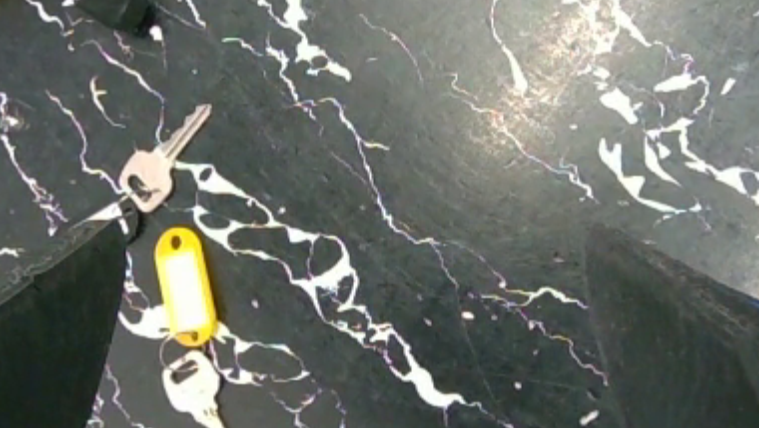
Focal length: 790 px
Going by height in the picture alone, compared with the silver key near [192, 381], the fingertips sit higher.
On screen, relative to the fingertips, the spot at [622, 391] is lower.
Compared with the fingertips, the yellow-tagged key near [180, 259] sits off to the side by 7.3 centimeters to the left.
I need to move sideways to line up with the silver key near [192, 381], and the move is 6.8 centimeters to the left.
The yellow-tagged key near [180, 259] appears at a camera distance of 32.2 centimeters.
